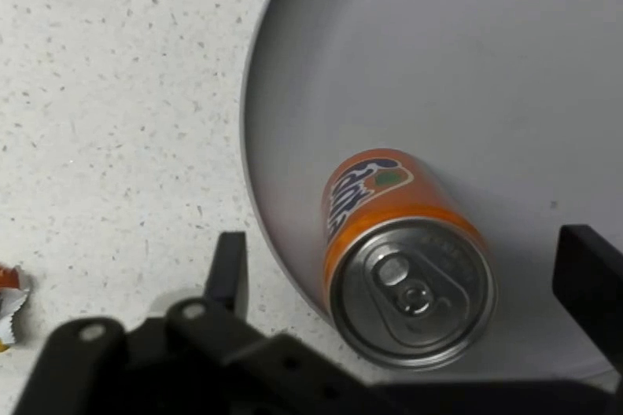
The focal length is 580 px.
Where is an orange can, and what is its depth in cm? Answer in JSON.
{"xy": [409, 278], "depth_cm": 18.2}
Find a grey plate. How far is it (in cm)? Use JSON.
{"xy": [545, 46], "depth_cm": 26.3}
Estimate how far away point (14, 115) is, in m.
0.270
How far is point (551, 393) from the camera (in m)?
0.095
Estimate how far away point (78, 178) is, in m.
0.278
